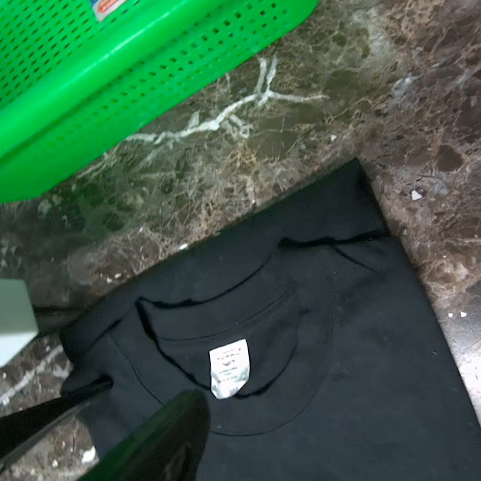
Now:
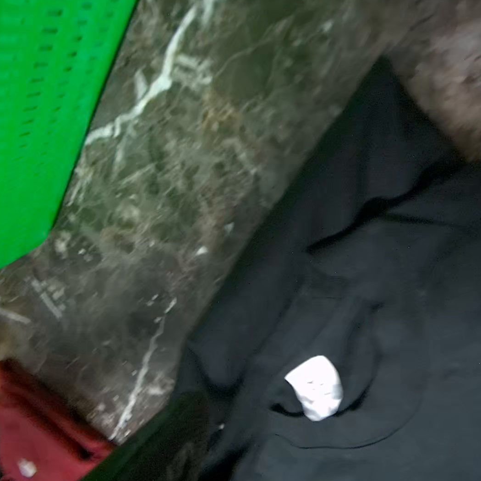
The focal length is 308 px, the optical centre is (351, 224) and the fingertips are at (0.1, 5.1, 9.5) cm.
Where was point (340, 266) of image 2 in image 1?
[294, 267]
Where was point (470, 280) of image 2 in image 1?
[371, 307]
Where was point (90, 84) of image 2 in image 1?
[155, 104]
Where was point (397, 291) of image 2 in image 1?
[323, 303]
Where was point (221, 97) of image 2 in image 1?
[250, 149]
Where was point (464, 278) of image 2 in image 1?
[368, 304]
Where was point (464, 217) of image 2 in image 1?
[378, 266]
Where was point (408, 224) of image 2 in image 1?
[344, 258]
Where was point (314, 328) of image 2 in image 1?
[253, 312]
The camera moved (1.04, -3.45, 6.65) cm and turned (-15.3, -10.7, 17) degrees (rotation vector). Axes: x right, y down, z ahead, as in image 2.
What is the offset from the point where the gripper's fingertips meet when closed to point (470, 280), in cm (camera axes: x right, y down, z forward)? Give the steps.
Same point in image 1: (371, 307)
Lens distortion: small
With the camera's turn undone = (371, 307) rotated by (15.3, 10.7, -17) degrees = (440, 207)
Disparity in y = 207 − 280 = -73 px
Pixels from centre = 207 − 224 = -17 px
Depth = (focal length × move down − pixels from centre × move ahead) ÷ disparity = (308 × (-3.45) − (-17) × 6.65) ÷ (-73) = (-1062.6 − (-113.05)) ÷ (-73) = -949.55 ÷ (-73) = 13.0 cm
Right of the camera ≈ 5.0 cm
Down from the camera ≈ 2.2 cm
Offset = (right, down, depth) − fingertips = (5.0, 2.2, 13.0) − (0.1, 5.1, 9.5) = (4.9, -2.9, 3.5) cm
Is that point where the fingertips would close? no
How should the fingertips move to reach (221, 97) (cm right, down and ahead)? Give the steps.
Same point in image 1: (250, 149)
Lens distortion: small
With the camera's turn undone = (250, 149) rotated by (15.3, 10.7, -17) degrees = (274, 88)
Disparity in x = 274 − 221 = 53 px
Pixels from centre = 274 − 351 = -77 px
Depth = (focal length × move right − pixels from centre × move ahead) ÷ disparity = (308 × 1.04 − (-77) × 6.65) ÷ 53 = (320.32 − (-512.05)) ÷ 53 = 832.37 ÷ 53 = 15.7 cm
Right of the camera ≈ -6.6 cm
Down from the camera ≈ -6.1 cm
Offset = (right, down, depth) − fingertips = (-6.6, -6.1, 15.7) − (0.1, 5.1, 9.5) = (-6.7, -11.2, 6.2) cm
Is that point where the fingertips would close? no
